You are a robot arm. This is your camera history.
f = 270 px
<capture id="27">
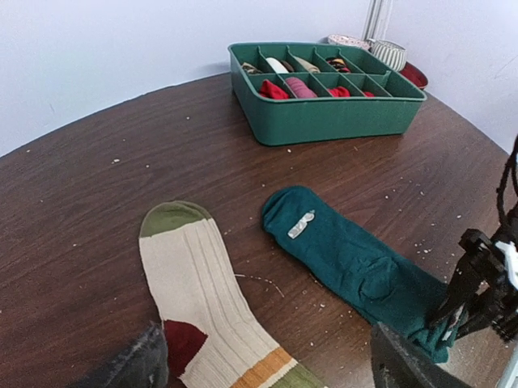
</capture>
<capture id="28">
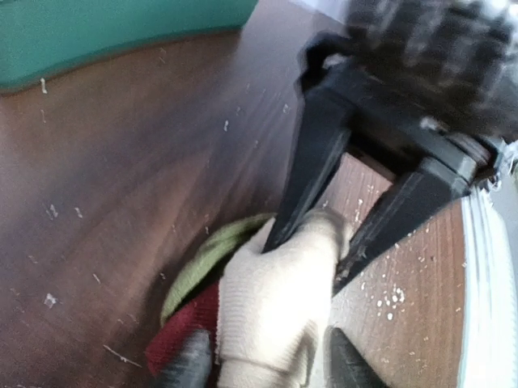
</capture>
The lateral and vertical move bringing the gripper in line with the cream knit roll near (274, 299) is 0.002 m right and 0.015 m up.
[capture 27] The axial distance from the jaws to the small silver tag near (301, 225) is 0.190 m.
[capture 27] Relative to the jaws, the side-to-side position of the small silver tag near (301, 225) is 0.034 m right.
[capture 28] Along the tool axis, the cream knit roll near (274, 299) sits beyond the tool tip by 0.008 m.
